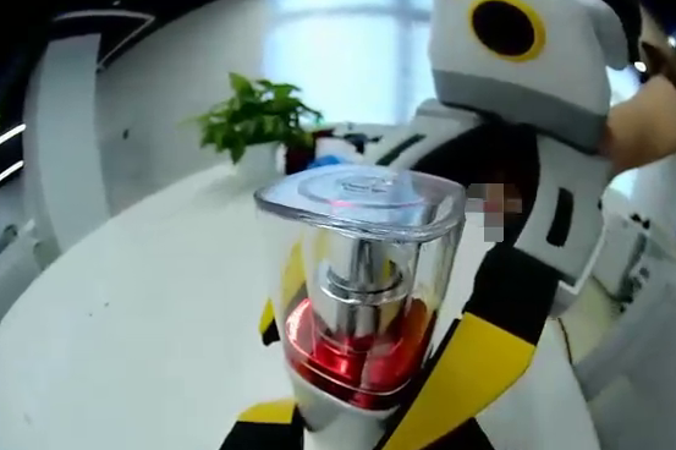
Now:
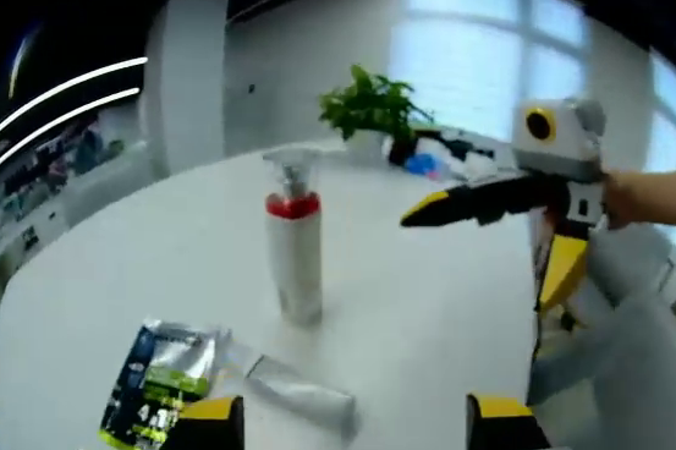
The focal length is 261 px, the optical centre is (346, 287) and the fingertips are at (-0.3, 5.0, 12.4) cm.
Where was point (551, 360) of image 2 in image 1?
[590, 361]
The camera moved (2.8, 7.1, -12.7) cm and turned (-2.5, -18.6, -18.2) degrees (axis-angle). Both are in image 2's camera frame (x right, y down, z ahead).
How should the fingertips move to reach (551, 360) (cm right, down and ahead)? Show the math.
Match in image 1: (590, 361)
Lens distortion: too large to triangulate
Depth by eye ≈ 21.8 cm
Right of the camera ≈ 23.3 cm
Down from the camera ≈ 8.2 cm
Offset = (right, down, depth) − fingertips = (23.3, 8.2, 21.8) − (-0.3, 5.0, 12.4) = (23.6, 3.2, 9.4) cm
Between the fingers? no
